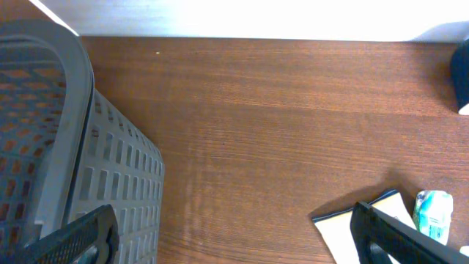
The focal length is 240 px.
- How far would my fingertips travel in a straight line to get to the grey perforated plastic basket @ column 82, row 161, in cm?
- Approximately 15 cm
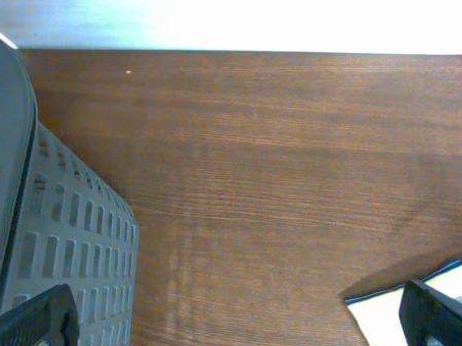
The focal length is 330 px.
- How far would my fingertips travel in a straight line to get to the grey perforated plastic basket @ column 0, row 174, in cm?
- Approximately 15 cm
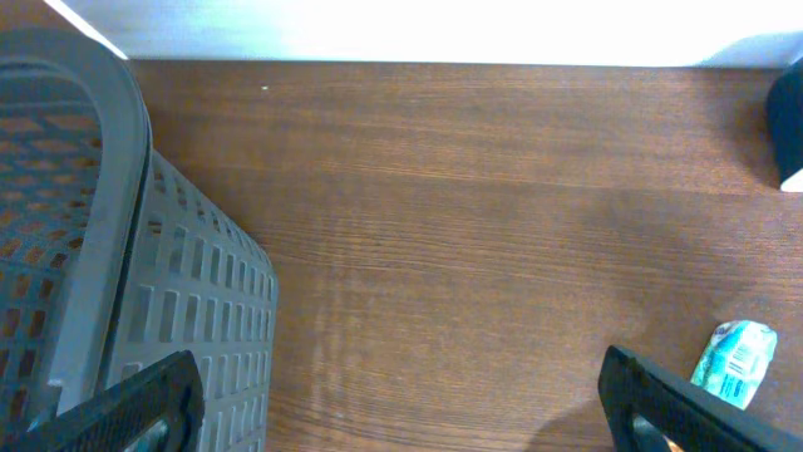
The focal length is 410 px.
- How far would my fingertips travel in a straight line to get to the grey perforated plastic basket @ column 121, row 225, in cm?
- Approximately 14 cm
